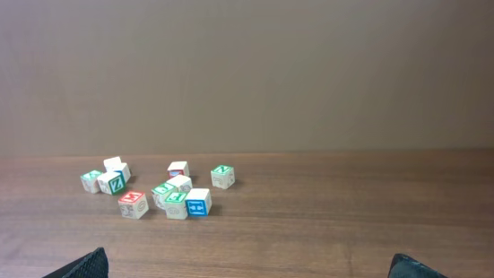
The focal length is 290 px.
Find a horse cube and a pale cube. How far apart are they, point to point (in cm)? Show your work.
Horse cube: at (224, 171), depth: about 50.3 cm
Pale cube: at (176, 210), depth: about 43.1 cm
Difference across the image: about 8.6 cm
Depth difference = 50.3 - 43.1 = 7.2 cm
Distance = sqrt(difference across the image^2 + depth difference^2) = sqrt(8.6^2 + 7.2^2) = 11.2 cm
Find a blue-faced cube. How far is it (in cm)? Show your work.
Location: (198, 200)
Edges: (198, 188), (198, 216)
Size in the image = 216 - 188 = 28 px
Physical size: about 4.2 cm
Depth = focal length * physical size / size in the image = 290 * 4.2 / 28 = 43.5 cm
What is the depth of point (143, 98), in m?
0.614
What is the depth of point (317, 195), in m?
0.470
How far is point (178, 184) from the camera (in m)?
0.473
